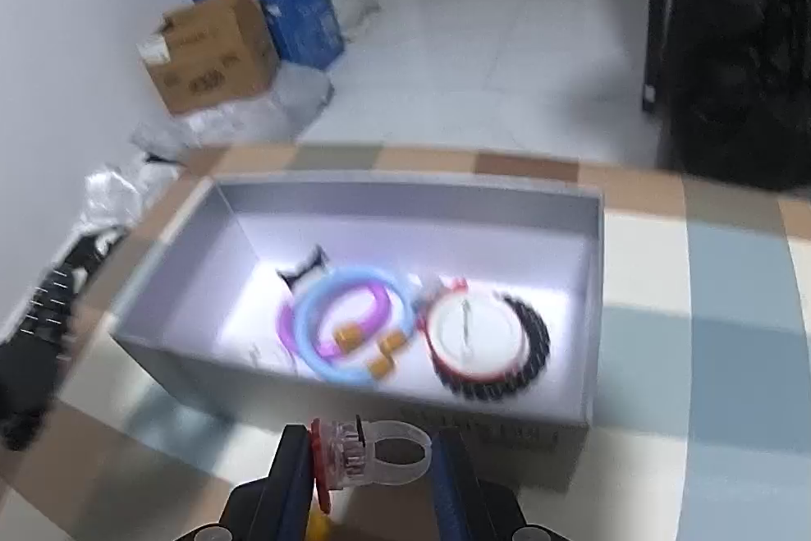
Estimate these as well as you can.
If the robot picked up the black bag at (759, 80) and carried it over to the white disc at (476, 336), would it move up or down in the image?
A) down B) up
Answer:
A
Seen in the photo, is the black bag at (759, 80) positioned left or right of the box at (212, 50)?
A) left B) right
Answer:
B
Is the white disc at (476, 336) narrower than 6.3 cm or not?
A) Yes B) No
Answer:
A
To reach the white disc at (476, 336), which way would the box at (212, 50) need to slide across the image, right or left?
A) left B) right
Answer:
B
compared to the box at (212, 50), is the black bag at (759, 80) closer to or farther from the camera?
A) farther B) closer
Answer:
B
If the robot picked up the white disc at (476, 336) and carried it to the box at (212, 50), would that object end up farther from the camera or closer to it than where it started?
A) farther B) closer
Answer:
A
